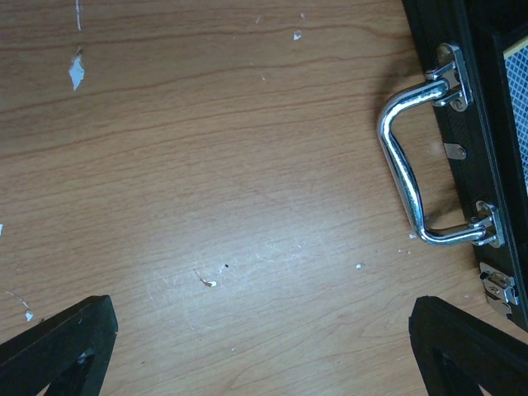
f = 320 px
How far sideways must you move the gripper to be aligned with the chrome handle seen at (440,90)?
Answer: right by 8.8 centimetres
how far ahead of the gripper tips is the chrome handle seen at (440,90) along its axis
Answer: 9.5 centimetres
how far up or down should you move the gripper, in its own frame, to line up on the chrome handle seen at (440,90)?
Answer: up by 5.4 centimetres
